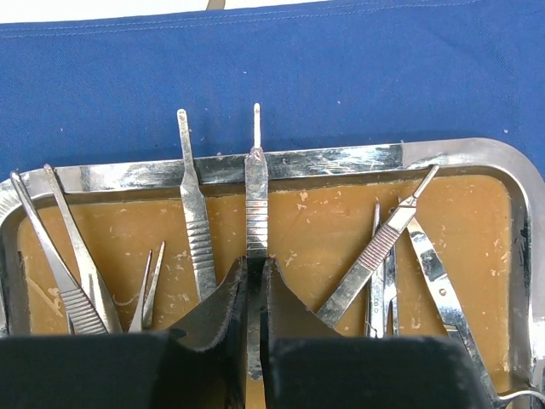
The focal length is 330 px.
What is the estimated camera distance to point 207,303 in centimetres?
9.3

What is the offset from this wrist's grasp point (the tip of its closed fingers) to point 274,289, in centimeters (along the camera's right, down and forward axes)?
(0.7, 0.1, -4.4)

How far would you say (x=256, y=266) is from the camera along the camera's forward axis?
0.132 meters

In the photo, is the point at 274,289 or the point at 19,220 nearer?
the point at 274,289

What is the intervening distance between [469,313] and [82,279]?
0.181 m

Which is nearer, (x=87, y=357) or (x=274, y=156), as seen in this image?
(x=87, y=357)

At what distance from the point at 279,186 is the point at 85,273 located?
0.092 meters

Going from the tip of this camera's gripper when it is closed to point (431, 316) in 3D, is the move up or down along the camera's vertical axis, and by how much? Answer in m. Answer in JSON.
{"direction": "down", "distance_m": 0.029}

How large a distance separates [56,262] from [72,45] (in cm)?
9.3

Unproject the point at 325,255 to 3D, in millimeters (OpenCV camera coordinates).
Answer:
(22, 22, 155)

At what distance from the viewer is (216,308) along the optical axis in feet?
0.294

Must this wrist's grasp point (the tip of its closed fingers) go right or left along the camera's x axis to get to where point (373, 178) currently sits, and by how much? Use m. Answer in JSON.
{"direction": "right", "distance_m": 0.051}

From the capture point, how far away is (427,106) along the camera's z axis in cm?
15.4

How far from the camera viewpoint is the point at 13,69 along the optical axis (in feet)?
0.464

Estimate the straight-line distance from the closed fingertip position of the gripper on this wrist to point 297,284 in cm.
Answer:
2.2

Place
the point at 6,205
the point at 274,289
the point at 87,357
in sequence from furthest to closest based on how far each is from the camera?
the point at 6,205, the point at 274,289, the point at 87,357

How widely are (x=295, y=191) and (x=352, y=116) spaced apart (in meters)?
0.044

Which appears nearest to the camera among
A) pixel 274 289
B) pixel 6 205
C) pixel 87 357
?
pixel 87 357

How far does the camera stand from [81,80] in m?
0.143

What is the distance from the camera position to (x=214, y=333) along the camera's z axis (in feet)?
0.232

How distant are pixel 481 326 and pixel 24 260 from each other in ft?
0.713

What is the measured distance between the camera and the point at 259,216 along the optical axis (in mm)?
135

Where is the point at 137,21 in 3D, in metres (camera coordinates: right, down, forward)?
(-0.062, -0.082, 0.145)

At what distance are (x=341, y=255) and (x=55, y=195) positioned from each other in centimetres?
12.6

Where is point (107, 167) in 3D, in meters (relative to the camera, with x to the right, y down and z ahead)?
(-0.070, -0.016, 0.136)

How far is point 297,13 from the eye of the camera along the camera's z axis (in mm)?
149
